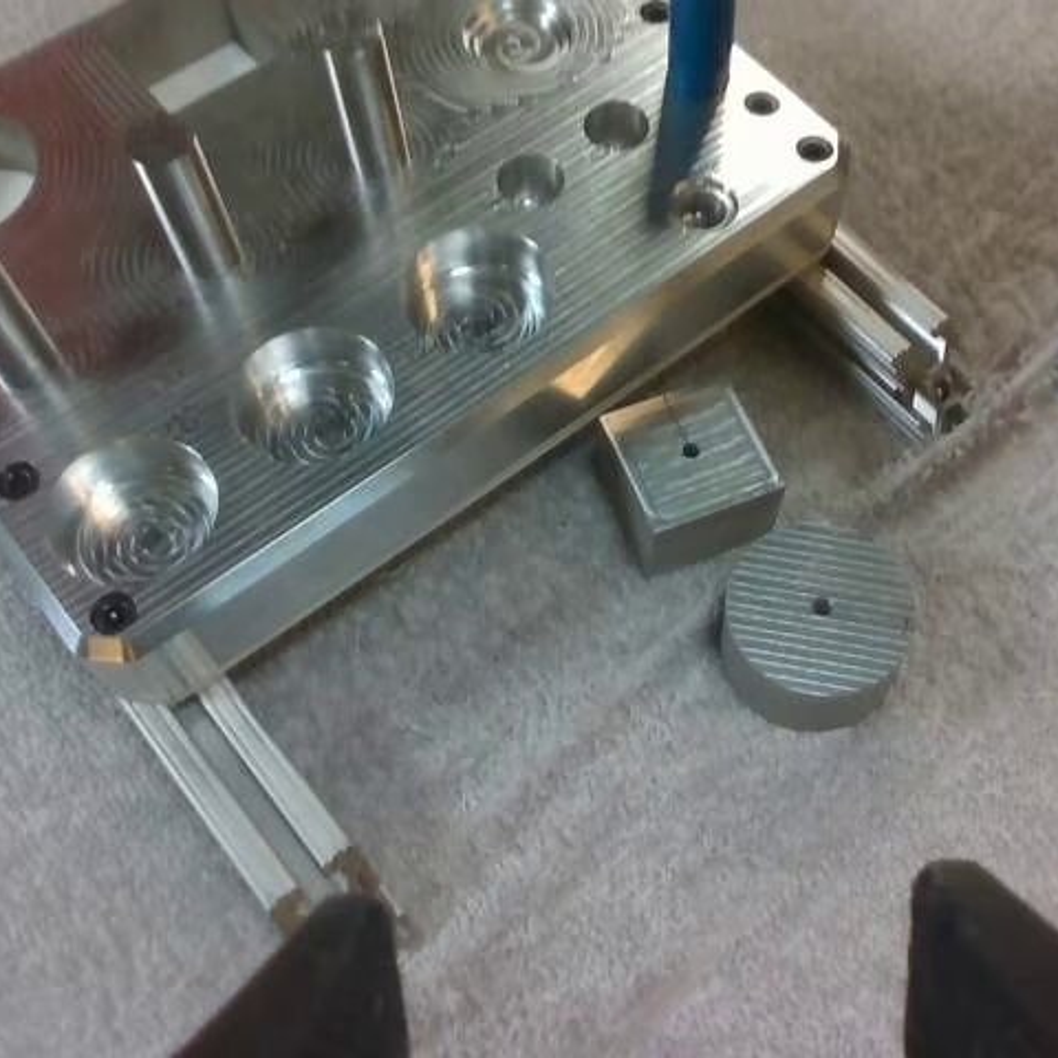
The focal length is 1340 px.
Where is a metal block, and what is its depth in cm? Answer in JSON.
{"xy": [695, 486], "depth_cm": 36.2}
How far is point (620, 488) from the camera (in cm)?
37.4
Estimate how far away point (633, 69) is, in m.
0.39
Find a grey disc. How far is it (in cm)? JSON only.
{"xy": [818, 611], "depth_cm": 34.6}
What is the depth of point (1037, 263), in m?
0.43
